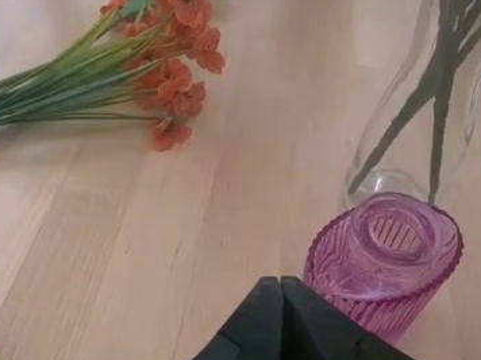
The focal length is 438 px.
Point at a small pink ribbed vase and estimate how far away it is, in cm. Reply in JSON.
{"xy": [381, 262], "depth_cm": 15.9}
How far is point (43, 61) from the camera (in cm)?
34.9
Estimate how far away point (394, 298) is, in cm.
16.3
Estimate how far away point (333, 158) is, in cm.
29.4
